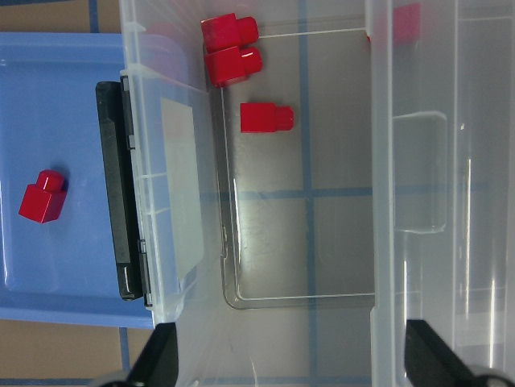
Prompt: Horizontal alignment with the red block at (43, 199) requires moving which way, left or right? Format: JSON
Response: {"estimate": "left"}

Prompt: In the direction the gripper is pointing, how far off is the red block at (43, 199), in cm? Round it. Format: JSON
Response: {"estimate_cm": 27}

